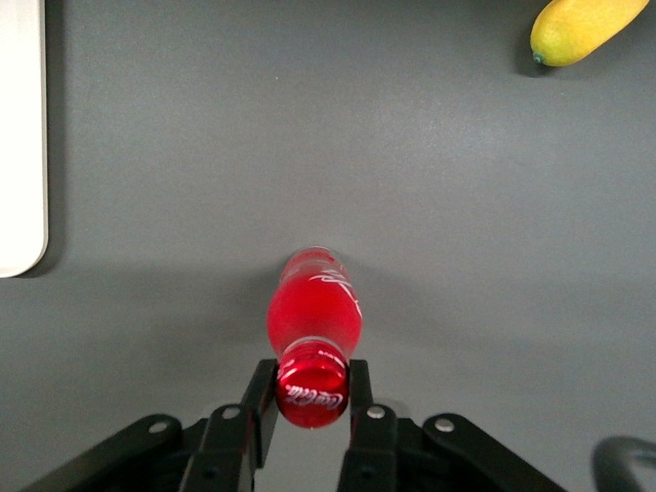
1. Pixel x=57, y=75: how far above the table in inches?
0.0
